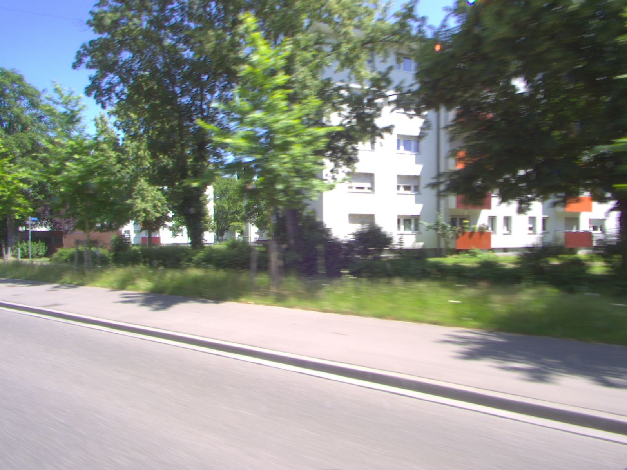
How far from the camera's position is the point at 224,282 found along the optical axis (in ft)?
31.5

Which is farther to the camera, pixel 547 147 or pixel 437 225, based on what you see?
pixel 437 225

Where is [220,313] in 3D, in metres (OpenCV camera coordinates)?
(-1.81, 1.48, 7.60)

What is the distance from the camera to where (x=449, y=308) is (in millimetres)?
6491

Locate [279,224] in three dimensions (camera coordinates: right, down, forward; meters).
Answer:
(-1.36, -0.43, 16.10)

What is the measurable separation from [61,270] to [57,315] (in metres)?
6.98

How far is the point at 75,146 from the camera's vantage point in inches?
524

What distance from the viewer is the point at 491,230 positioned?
27.8 meters

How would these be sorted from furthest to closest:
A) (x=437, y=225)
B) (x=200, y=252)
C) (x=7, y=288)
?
1. (x=437, y=225)
2. (x=200, y=252)
3. (x=7, y=288)

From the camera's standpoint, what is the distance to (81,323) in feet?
24.3

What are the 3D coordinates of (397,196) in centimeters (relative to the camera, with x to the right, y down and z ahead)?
(577, -251, 2596)

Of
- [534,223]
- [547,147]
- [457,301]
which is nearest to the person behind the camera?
[457,301]

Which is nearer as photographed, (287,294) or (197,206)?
(287,294)

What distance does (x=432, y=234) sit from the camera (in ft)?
87.8

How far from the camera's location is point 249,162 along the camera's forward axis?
905 centimetres

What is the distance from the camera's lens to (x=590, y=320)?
532cm

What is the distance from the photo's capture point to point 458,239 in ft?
84.0

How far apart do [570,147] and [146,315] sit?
12.1 metres

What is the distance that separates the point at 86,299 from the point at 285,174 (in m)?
5.73

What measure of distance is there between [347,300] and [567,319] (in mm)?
3790

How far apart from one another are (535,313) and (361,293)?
10.3ft

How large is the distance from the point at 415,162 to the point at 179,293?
2047cm
